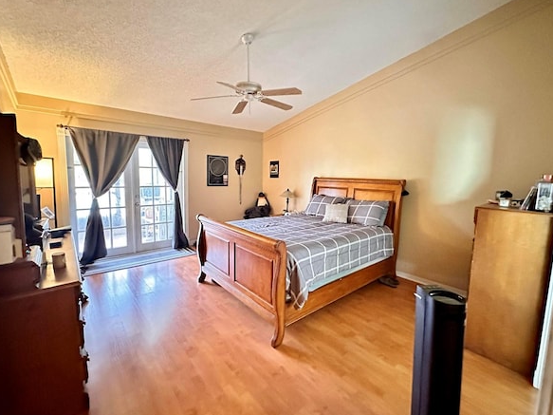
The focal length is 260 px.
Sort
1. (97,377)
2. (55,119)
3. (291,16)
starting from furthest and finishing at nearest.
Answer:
(55,119)
(291,16)
(97,377)

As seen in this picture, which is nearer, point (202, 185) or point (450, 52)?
point (450, 52)

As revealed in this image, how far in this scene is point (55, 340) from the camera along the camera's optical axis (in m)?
1.46

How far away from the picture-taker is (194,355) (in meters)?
2.05

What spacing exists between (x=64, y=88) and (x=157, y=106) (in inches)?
43.5

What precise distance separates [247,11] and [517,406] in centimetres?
342

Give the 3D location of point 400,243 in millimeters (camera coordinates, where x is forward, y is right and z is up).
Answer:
(3589, 1729, -498)

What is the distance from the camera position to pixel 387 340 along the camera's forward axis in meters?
2.27

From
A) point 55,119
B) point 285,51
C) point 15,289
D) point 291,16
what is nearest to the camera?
point 15,289

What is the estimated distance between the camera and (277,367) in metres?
1.94

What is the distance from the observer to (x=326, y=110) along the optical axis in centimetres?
436

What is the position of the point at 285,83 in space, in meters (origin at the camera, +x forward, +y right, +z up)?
(3.47, 0.13, 1.70)

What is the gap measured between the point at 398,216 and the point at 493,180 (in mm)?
1060

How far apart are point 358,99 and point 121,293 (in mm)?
4137

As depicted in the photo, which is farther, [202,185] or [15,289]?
[202,185]

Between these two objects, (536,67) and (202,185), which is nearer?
(536,67)

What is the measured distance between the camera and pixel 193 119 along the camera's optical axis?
4.57 metres

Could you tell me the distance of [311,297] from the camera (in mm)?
2456

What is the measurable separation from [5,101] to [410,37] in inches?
172

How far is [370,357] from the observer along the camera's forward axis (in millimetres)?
2059

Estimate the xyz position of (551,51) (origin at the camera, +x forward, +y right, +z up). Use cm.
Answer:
(235, 255, 145)

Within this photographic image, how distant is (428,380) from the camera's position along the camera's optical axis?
43.4 inches

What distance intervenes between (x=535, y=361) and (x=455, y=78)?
2805mm
